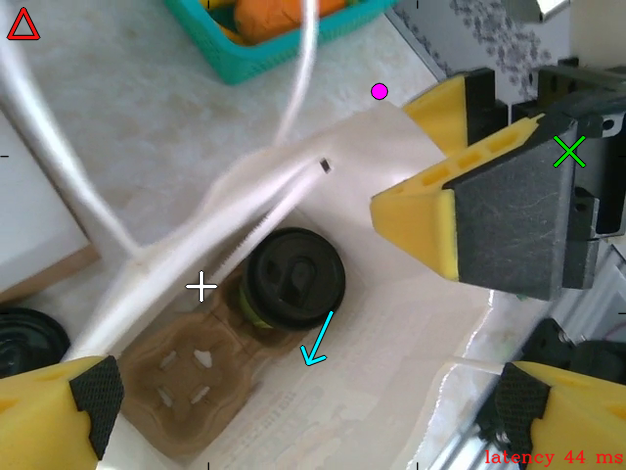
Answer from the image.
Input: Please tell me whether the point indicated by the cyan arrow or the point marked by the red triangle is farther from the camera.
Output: point marked by the red triangle
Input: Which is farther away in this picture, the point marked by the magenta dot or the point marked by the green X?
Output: point marked by the magenta dot
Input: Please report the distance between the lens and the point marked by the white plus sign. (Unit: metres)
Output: 0.39
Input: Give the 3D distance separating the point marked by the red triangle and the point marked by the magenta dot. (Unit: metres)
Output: 0.44
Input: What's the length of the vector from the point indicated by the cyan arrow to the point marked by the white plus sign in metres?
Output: 0.14
